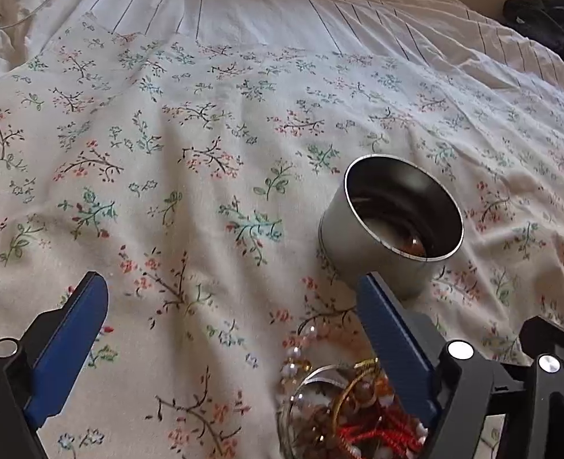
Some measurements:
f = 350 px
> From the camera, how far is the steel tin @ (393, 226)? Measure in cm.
approximately 27.9 centimetres
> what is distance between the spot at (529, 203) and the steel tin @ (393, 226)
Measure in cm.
approximately 17.6 centimetres
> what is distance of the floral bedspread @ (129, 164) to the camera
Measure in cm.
approximately 27.6 centimetres
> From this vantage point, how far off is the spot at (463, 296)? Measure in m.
approximately 0.249 metres
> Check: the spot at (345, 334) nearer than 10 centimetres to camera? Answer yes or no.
no
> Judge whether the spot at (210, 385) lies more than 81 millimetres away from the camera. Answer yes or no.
yes
